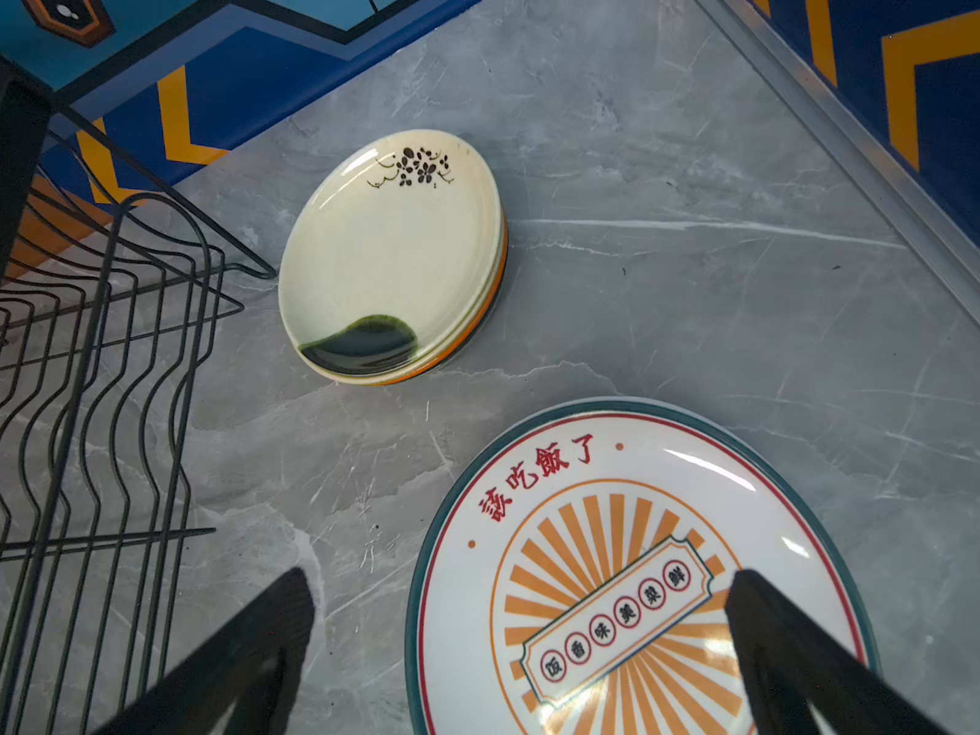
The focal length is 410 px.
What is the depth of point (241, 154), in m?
0.369
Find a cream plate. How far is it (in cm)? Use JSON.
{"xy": [603, 519], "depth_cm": 18.7}
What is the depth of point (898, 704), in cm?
6.0
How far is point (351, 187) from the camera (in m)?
0.285
